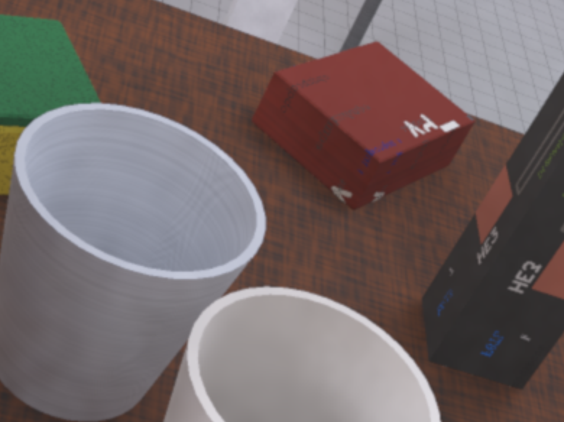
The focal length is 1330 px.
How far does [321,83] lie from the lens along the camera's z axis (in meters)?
0.614

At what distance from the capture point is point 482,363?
1.768 ft

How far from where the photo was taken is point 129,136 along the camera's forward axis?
1.481 feet

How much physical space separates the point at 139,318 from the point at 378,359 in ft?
0.240

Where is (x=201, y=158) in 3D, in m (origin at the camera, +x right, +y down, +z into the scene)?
(-0.027, -0.018, 0.452)

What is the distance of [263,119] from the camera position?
61.7 cm

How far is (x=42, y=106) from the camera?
0.498 metres

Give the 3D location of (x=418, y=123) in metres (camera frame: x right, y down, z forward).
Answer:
(0.064, -0.041, 0.621)

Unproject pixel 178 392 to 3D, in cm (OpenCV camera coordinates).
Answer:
(-2.8, 4.9, 36.2)

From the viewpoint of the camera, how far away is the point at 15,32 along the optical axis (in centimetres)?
52.8

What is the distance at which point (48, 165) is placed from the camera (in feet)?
1.441

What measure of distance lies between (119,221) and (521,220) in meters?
0.149

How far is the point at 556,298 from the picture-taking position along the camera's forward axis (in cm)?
51.7

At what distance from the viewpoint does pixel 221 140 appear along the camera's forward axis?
0.602m
